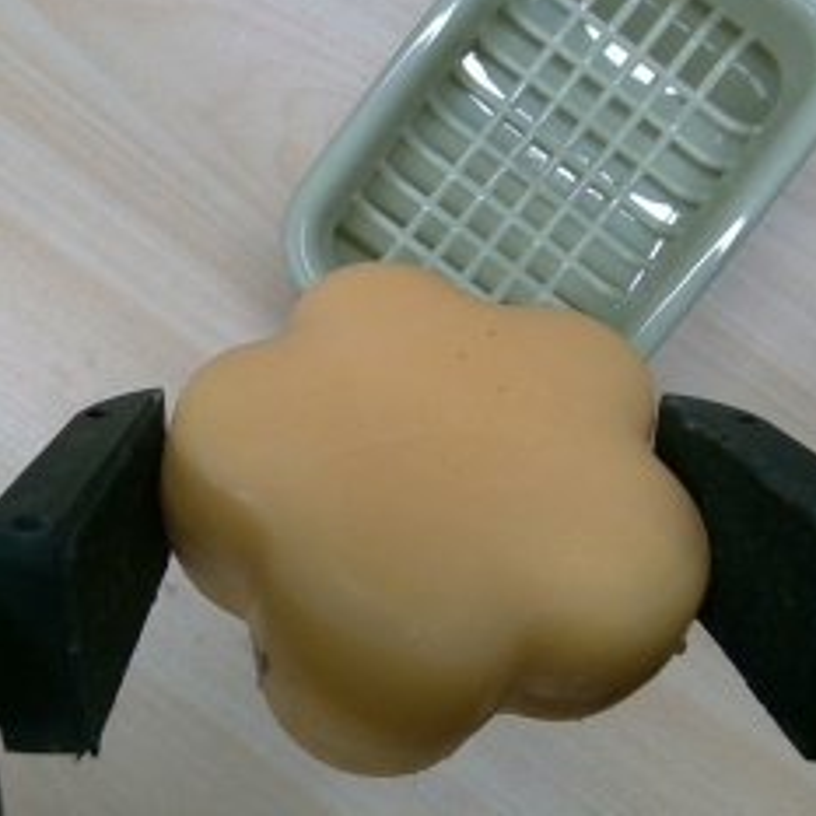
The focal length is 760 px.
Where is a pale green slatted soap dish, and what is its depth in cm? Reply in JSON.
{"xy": [593, 117], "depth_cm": 18.8}
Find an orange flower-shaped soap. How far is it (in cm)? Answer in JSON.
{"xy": [432, 516], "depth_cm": 7.2}
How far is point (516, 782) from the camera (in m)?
0.20
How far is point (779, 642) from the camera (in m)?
0.07
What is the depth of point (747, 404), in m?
0.20
